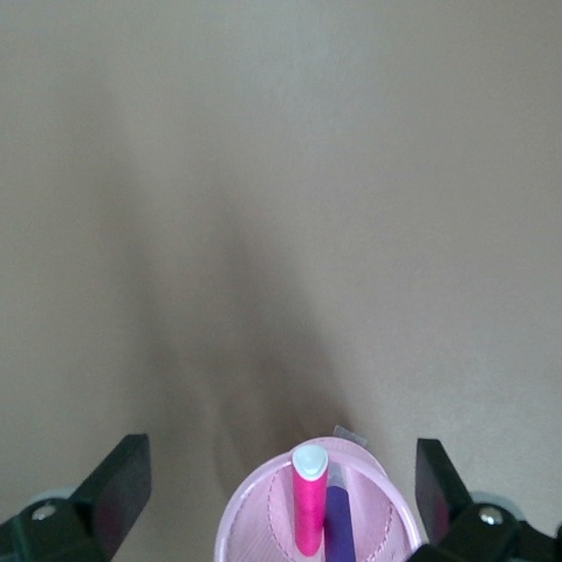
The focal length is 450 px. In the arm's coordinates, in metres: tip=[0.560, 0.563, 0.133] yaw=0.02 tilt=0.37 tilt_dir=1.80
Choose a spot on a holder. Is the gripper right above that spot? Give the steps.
Holder: at (245, 518)
Where the gripper would land: (315, 424)
Error right in the image: about -0.027 m
Error up in the image: about -0.036 m
Image right, in the arm's axes = (cos(yaw), sin(yaw)) = (cos(0.02), sin(0.02)) = (1.000, 0.020)
Image up, in the arm's axes = (-sin(yaw), cos(yaw)) = (-0.020, 1.000)
Move = error right * image right + error up * image up = -0.027 * (1.000, 0.020) + (-0.036) * (-0.020, 1.000) = (-0.026, -0.037) m
Goal = tip + move = (0.560, 0.563) + (-0.026, -0.037) = (0.534, 0.526) m
Distance to move = sqrt((-0.026)^2 + (-0.037)^2) = 0.045 m
Lined up (within 0.02 m)? 0.045 >= 0.02, so no
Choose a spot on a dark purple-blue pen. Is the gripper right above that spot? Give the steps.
Dark purple-blue pen: at (338, 525)
Where the gripper would land: (315, 424)
Error right in the image: about 0.016 m
Error up in the image: about -0.041 m
Image right, in the arm's axes = (cos(yaw), sin(yaw)) = (cos(0.02), sin(0.02)) = (1.000, 0.020)
Image up, in the arm's axes = (-sin(yaw), cos(yaw)) = (-0.020, 1.000)
Move = error right * image right + error up * image up = 0.016 * (1.000, 0.020) + (-0.041) * (-0.020, 1.000) = (0.017, -0.041) m
Goal = tip + move = (0.560, 0.563) + (0.017, -0.041) = (0.577, 0.522) m
Distance to move = sqrt(0.017^2 + (-0.041)^2) = 0.044 m
Lined up (within 0.02 m)? 0.044 >= 0.02, so no
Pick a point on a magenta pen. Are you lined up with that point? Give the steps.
Magenta pen: at (309, 511)
Where the gripper would land: (315, 424)
Error right in the image: about 0.004 m
Error up in the image: about -0.032 m
Image right, in the arm's axes = (cos(yaw), sin(yaw)) = (cos(0.02), sin(0.02)) = (1.000, 0.020)
Image up, in the arm's axes = (-sin(yaw), cos(yaw)) = (-0.020, 1.000)
Move = error right * image right + error up * image up = 0.004 * (1.000, 0.020) + (-0.032) * (-0.020, 1.000) = (0.005, -0.032) m
Goal = tip + move = (0.560, 0.563) + (0.005, -0.032) = (0.565, 0.531) m
Distance to move = sqrt(0.005^2 + (-0.032)^2) = 0.032 m
Lined up (within 0.02 m)? 0.032 >= 0.02, so no
